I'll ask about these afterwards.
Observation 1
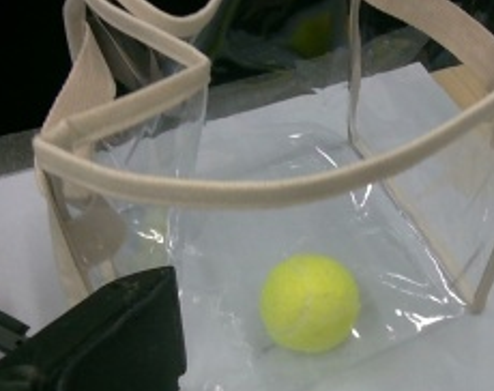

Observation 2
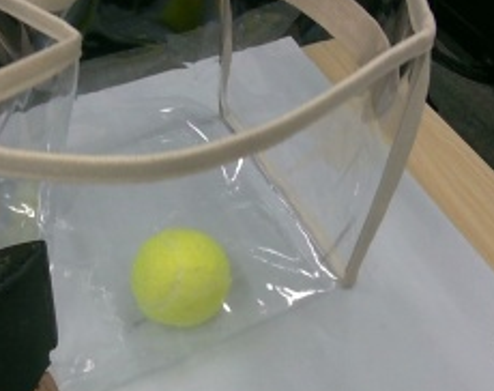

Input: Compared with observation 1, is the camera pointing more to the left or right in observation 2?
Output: Right
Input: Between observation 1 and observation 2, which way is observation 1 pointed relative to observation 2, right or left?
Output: Left
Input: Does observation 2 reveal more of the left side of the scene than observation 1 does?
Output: No
